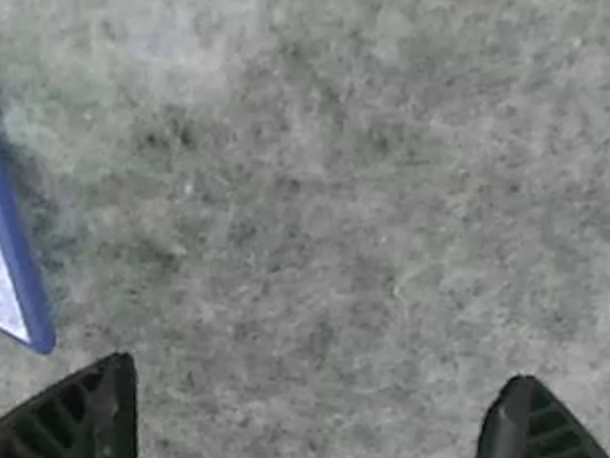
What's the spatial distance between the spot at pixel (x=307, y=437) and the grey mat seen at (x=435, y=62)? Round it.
That's roughly 6 centimetres.
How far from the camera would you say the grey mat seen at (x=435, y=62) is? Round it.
The grey mat seen at (x=435, y=62) sits about 13 centimetres away.
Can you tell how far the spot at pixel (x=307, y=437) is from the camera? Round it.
That's 14 centimetres.
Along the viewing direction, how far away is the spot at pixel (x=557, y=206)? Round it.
Close to 14 centimetres.
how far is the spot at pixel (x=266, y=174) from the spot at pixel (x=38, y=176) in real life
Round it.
My estimate is 3 centimetres.
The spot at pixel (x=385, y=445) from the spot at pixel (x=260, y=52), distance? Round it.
Straight line: 6 centimetres.
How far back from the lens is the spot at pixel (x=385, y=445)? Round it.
14 centimetres from the camera.
